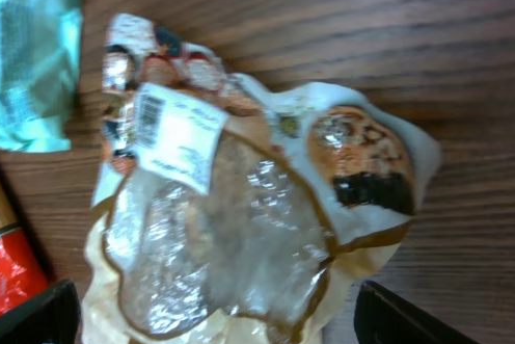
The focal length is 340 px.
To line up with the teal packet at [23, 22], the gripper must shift left.
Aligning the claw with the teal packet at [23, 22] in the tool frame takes 10.0 centimeters to the left and 7.1 centimeters up.
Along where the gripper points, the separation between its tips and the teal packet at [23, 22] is 11.8 centimeters.
